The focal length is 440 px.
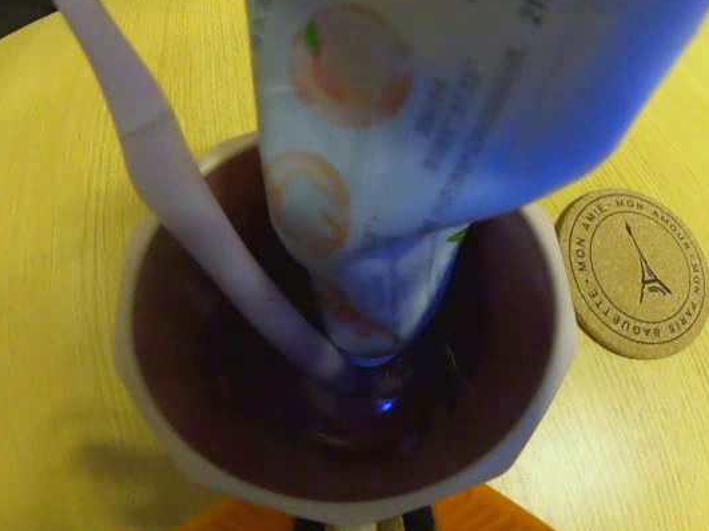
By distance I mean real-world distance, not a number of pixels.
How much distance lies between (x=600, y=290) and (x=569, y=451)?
0.085 meters

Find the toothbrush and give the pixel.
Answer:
(144, 126)

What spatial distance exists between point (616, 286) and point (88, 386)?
25.3 centimetres

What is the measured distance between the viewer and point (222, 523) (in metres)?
0.090

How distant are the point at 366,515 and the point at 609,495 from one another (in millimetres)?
141

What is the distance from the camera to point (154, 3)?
27.6cm

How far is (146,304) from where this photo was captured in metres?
0.083

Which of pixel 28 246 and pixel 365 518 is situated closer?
pixel 365 518

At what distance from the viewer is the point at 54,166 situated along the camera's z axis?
0.688 ft

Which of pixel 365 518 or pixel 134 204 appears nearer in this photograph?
pixel 365 518

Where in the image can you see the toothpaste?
(438,32)

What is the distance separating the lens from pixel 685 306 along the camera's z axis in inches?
6.77

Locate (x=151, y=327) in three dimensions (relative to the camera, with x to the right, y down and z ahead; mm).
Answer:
(-43, 15, 83)

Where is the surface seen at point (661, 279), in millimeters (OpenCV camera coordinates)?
(157, 8, 178)

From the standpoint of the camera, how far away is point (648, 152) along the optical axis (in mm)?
209

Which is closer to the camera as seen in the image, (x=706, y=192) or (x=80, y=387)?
(x=80, y=387)

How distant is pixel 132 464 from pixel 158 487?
0.053 ft

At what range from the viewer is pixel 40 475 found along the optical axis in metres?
0.143

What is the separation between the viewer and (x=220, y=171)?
0.309 feet
